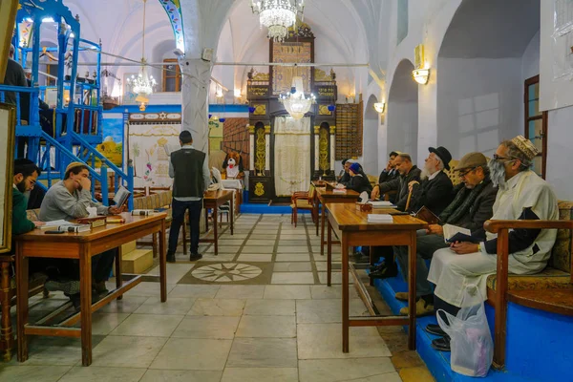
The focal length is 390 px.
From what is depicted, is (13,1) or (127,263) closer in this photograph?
(13,1)

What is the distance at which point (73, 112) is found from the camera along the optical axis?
5152mm

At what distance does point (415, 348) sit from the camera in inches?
107

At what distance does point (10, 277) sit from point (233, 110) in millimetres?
11708

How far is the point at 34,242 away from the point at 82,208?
0.80 meters

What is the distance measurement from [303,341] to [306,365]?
344 mm

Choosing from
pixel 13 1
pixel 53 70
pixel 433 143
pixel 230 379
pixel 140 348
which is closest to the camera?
pixel 13 1

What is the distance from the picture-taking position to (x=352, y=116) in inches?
511

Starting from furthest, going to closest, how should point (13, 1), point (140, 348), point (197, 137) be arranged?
point (197, 137)
point (140, 348)
point (13, 1)

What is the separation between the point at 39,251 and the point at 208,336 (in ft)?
4.22

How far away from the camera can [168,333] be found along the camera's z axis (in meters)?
2.95

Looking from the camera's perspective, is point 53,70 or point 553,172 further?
point 53,70

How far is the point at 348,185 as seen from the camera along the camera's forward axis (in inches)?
278

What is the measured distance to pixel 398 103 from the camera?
854cm

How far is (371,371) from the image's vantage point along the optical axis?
239 centimetres

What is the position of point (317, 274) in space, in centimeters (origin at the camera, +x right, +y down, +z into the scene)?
(37, 100, 466)

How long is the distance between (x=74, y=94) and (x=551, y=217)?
6061 millimetres

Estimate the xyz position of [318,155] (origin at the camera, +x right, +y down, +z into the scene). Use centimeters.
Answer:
(108, -120, 1305)

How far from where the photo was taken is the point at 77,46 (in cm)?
543

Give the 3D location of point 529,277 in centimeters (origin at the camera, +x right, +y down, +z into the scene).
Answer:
(140, 50, 223)

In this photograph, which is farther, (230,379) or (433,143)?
(433,143)

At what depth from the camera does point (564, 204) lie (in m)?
2.51

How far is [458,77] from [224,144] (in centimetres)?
953
